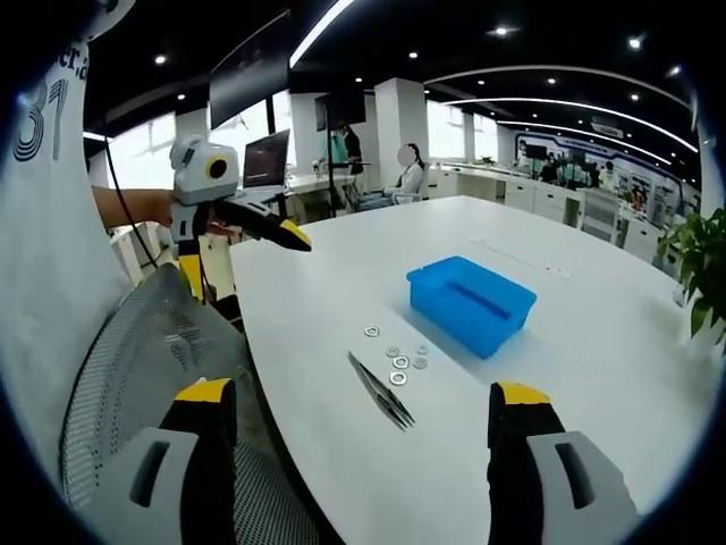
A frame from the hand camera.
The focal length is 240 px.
<question>Nearer to camera: pixel (529,245), or pixel (309,299)? Answer in JSON.</question>
<answer>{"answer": "pixel (309,299)"}</answer>
<question>How far is the tweezers at pixel (382,392) from me, looking through this camera? Report lengths in centimeters. Answer in JSON.</question>
<answer>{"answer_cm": 23.5}</answer>
<question>i need the depth for pixel (241,102)
Report lengths in centimeters. Answer in JSON.</question>
<answer>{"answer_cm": 65.8}</answer>
